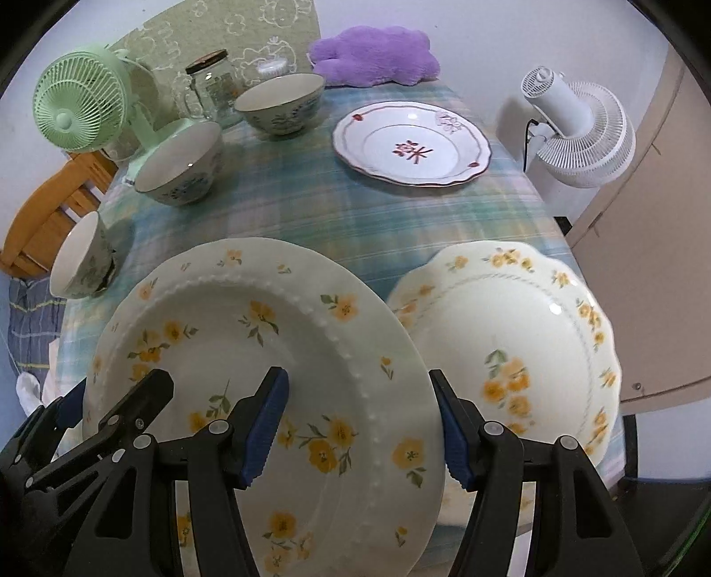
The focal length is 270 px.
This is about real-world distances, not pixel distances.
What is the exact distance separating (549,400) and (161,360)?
0.887 feet

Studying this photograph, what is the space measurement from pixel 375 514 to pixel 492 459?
1.84 inches

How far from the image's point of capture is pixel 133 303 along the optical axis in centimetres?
12.3

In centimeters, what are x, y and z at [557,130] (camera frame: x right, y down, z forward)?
(42.7, -36.4, 36.8)

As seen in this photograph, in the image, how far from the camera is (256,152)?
0.310m

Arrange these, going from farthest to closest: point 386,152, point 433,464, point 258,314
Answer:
point 386,152 > point 258,314 > point 433,464

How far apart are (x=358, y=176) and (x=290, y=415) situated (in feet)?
0.805

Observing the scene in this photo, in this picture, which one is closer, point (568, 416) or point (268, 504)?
point (268, 504)

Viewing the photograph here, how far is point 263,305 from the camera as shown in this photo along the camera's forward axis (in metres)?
0.120

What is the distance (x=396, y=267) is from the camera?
0.226 m

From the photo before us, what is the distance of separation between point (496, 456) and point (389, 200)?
0.243 meters

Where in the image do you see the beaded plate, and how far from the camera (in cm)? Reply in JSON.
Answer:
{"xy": [285, 355], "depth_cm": 12.2}

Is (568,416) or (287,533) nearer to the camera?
(287,533)

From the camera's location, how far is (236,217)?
0.871ft

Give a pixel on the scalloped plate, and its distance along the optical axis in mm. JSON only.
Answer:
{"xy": [525, 337], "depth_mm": 186}

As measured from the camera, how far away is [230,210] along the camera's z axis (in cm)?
27.0

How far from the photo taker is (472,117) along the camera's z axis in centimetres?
31.3

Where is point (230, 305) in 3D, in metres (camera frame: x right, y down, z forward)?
(-0.061, 0.001, 0.126)

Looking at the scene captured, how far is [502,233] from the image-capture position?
0.231 meters

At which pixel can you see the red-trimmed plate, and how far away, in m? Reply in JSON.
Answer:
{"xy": [413, 147], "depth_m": 0.280}
